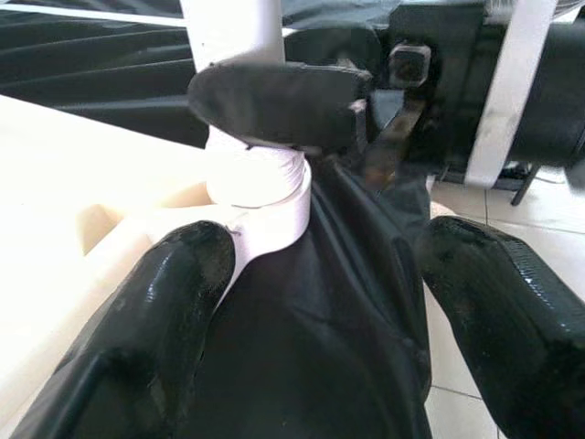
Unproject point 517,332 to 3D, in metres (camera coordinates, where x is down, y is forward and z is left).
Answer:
(0.019, 0.063, -0.038)

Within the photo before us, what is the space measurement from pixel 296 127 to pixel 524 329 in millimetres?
77

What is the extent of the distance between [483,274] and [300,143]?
0.065 meters

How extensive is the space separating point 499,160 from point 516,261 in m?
0.054

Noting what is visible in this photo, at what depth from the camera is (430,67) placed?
0.109m

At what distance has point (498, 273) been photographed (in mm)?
68

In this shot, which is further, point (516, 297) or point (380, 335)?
point (380, 335)

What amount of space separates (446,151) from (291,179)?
0.268 ft

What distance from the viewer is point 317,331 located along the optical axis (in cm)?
18.5

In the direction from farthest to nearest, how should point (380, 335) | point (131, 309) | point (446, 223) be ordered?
point (380, 335)
point (446, 223)
point (131, 309)

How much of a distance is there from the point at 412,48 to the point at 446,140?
29 millimetres

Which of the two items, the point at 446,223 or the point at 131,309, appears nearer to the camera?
the point at 131,309

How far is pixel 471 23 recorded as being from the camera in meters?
0.100

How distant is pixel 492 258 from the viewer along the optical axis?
7.1cm

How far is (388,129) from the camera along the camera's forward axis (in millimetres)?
115

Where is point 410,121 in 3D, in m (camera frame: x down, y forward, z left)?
(-0.030, 0.116, -0.036)

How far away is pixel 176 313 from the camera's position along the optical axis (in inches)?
2.57

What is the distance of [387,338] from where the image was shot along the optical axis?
0.177 m

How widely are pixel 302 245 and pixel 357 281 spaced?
43mm

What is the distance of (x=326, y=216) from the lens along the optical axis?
0.237 meters

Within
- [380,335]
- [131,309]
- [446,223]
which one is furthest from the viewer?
[380,335]

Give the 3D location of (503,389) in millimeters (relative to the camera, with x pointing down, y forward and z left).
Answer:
(30, 66, -37)

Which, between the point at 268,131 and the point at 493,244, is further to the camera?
the point at 268,131
